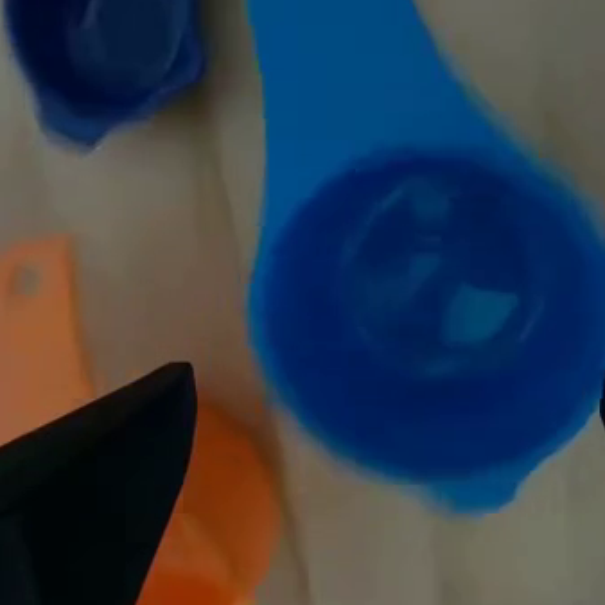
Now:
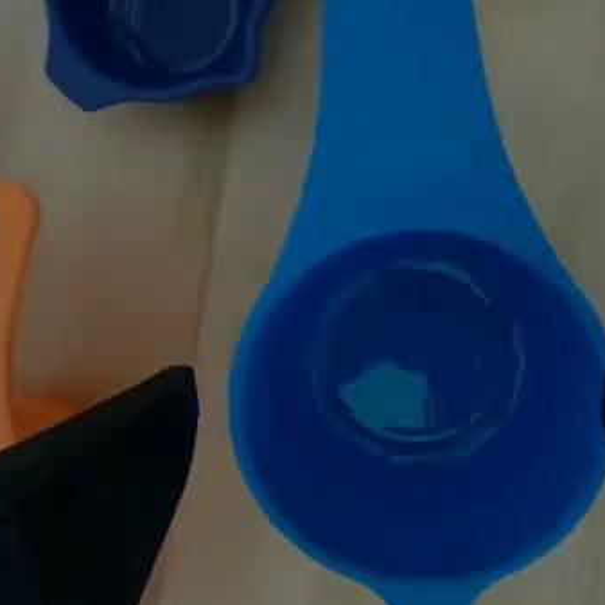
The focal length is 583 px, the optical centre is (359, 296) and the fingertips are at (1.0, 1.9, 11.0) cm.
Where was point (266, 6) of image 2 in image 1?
out of view
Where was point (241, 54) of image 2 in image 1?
[186, 49]
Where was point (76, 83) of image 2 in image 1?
[66, 130]
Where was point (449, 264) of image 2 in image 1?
[425, 181]
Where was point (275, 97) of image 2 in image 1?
[237, 77]
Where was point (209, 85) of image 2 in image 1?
[169, 90]
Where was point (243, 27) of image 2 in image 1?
[180, 26]
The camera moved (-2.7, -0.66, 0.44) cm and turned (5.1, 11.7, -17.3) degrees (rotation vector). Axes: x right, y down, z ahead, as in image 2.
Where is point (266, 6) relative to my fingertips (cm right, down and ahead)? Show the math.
In image 1: out of view, so can't triangulate
Estimated depth ≈ 13.6 cm
Right of the camera = (x − centre x) × depth ÷ focal length = (266 − 359) × 13.6 ÷ 583 = -2.2 cm
Down from the camera = (y − centre y) × depth ÷ focal length = (6 − 296) × 13.6 ÷ 583 = -6.8 cm
Offset = (right, down, depth) − fingertips = (-2.2, -6.8, 13.6) − (1.0, 1.9, 11.0) = (-3.2, -8.7, 2.6) cm
Between the fingers? no
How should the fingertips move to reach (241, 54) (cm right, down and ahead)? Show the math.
In image 1: (186, 49)
Lens distortion: small
Without the rotation = (186, 49) rotated by (-5.1, -11.7, 17.3) degrees = (137, 34)
Parallax in x = 137 − 241 = -104 px
Pixels from centre = 137 − 359 = -222 px
Depth = (focal length × move right − pixels from centre × move ahead) ÷ parallax = (583 × (-2.7) − (-222) × 0.44) ÷ (-104) = (-1574.1 − (-97.68)) ÷ (-104) = -1476.42 ÷ (-104) = 14.2 cm
Right of the camera = (x − centre x) × depth ÷ focal length = (241 − 359) × 14.2 ÷ 583 = -2.9 cm
Down from the camera = (y − centre y) × depth ÷ focal length = (54 − 296) × 14.2 ÷ 583 = -5.9 cm
Offset = (right, down, depth) − fingertips = (-2.9, -5.9, 14.2) − (1.0, 1.9, 11.0) = (-3.9, -7.8, 3.2) cm
Between the fingers? no
